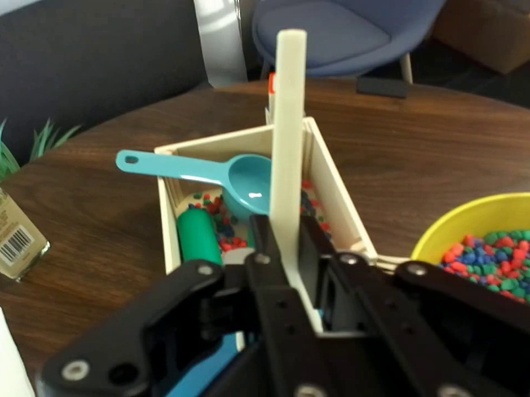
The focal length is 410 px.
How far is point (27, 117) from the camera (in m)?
1.188
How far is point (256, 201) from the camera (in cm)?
31.9
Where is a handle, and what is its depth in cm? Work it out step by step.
Location: (144, 163)
Edges: (116, 158), (227, 174)
Size in the image = √((227 − 116)² + (174 − 158)²) = 112 px
Physical size ≈ 8.6 cm
Depth = focal length × physical size ÷ size in the image = 410 × 8.6 ÷ 112 = 31.5 cm
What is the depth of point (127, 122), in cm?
44.5
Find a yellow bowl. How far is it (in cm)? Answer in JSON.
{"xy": [512, 211], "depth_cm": 26.0}
